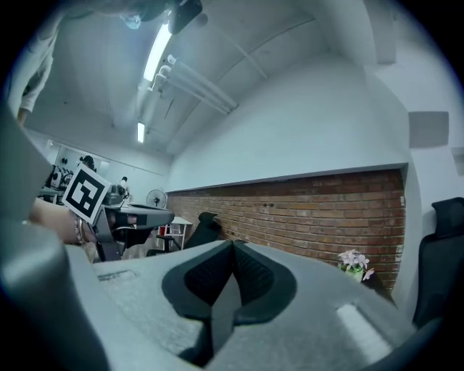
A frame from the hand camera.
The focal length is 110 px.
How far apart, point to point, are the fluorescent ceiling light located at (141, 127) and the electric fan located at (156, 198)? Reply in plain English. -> Straight-line distance, the fluorescent ceiling light located at (141, 127) to the electric fan located at (156, 198): 255.4 cm.
